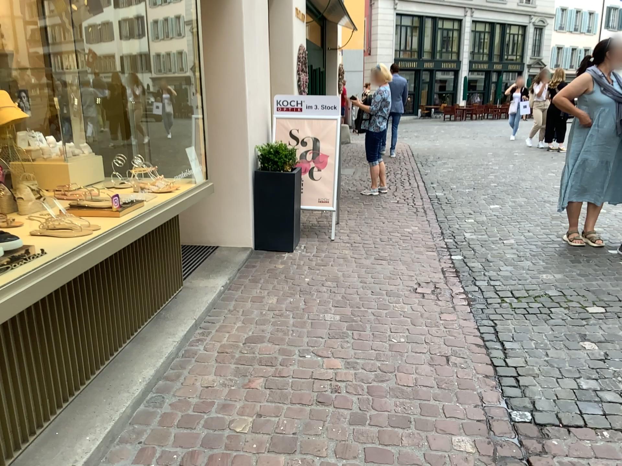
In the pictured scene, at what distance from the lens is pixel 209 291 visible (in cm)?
347

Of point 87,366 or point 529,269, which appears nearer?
point 87,366

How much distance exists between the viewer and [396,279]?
3.90 meters

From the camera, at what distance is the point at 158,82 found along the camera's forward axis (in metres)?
4.27

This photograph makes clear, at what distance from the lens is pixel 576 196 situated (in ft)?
14.3

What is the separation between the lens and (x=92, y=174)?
120 inches

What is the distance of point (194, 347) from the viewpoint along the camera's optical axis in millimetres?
2859

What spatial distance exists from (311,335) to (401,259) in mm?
1574

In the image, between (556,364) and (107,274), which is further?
(556,364)

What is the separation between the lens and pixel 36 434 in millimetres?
1994

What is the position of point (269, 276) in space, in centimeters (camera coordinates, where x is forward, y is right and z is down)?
(393, -28, 33)

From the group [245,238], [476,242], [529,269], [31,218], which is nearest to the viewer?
[31,218]

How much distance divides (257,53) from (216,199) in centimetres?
129

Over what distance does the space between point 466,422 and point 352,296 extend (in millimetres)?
1438

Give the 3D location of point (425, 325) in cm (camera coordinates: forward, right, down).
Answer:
(315, 73, 56)

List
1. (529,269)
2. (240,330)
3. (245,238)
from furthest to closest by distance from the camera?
(245,238)
(529,269)
(240,330)

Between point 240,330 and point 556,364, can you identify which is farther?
point 240,330

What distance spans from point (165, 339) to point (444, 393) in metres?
1.47

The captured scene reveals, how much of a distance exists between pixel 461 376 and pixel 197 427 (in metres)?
1.32

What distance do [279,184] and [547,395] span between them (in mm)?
2653

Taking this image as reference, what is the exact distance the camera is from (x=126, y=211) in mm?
2387

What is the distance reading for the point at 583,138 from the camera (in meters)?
4.30

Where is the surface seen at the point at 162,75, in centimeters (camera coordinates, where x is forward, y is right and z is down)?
(423, -117, -130)
